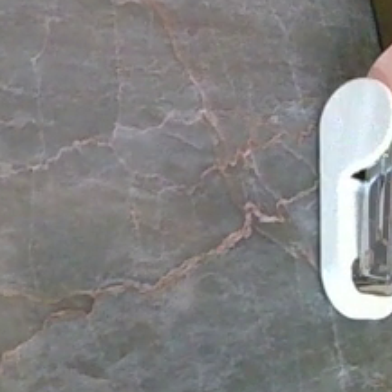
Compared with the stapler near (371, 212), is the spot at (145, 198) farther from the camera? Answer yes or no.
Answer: No.
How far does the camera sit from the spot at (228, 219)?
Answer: 19.2 cm.
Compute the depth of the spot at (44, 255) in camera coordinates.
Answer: 15.6 cm.
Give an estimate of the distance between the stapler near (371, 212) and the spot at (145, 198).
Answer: 7.1 cm.
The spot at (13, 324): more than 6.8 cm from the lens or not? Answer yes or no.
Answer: Yes.
